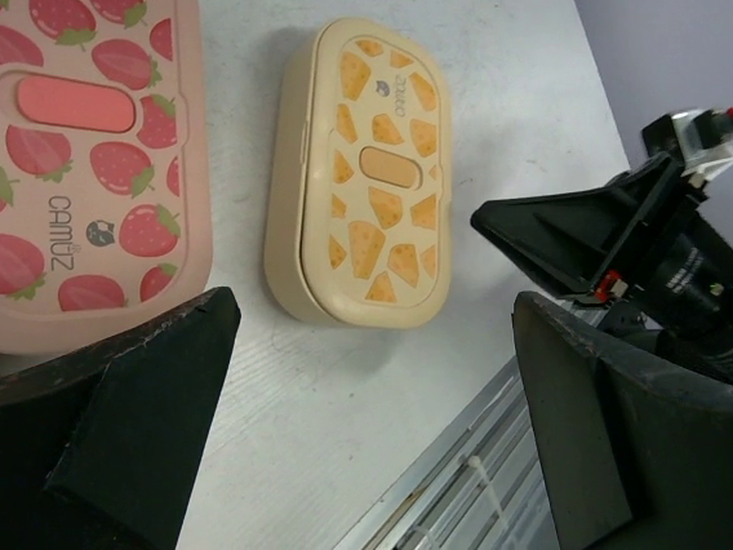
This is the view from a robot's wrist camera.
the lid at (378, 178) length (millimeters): 183
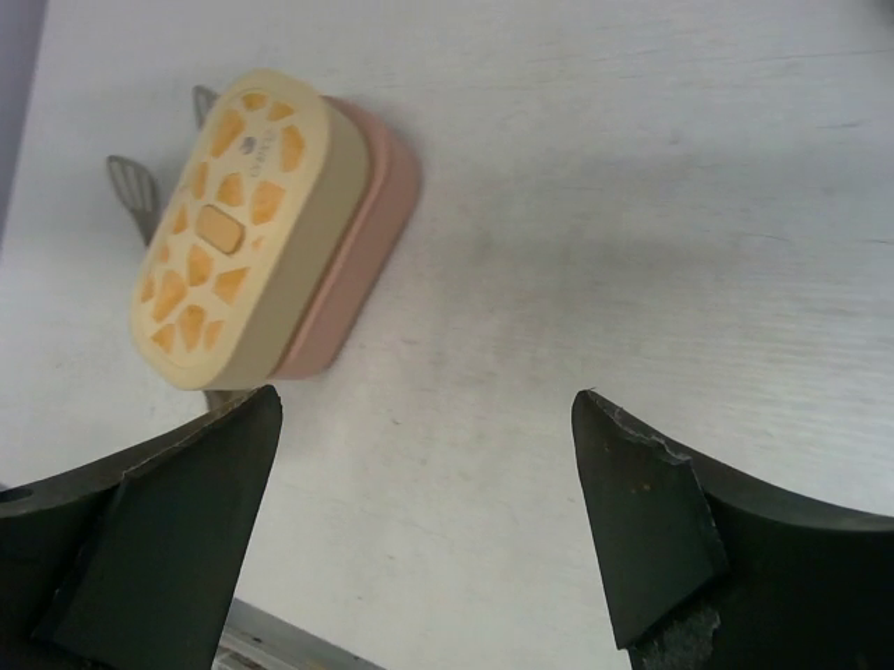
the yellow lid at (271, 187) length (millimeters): 183
